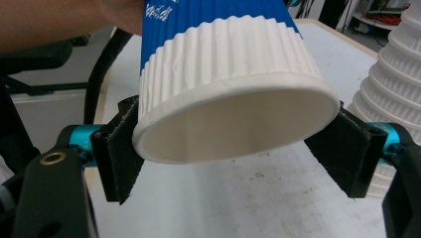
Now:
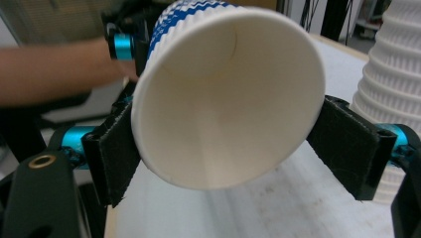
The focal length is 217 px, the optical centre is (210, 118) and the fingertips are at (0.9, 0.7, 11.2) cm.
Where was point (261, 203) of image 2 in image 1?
[250, 188]
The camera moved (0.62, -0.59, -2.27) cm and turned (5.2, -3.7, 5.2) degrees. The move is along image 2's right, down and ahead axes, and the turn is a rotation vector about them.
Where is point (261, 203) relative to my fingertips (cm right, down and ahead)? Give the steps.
Match in image 1: (250, 188)
Lens distortion: small
Without the rotation = (250, 188) rotated by (-5.2, 3.7, -5.2) degrees = (274, 207)
Disparity in x = 274 − 261 = 13 px
Pixels from centre = 274 − 210 = 64 px
Depth = (focal length × move right − pixels from centre × move ahead) ÷ disparity = (217 × 0.62 − 64 × (-2.27)) ÷ 13 = (134.54 − (-145.28)) ÷ 13 = 279.82 ÷ 13 = 21.5 cm
Right of the camera = (x − centre x) × depth ÷ focal length = (261 − 210) × 21.5 ÷ 217 = 5.1 cm
Down from the camera = (y − centre y) × depth ÷ focal length = (203 − 118) × 21.5 ÷ 217 = 8.4 cm
Offset = (right, down, depth) − fingertips = (5.1, 8.4, 21.5) − (0.9, 0.7, 11.2) = (4.2, 7.7, 10.3) cm
Would closing now pinch that exact spot? no
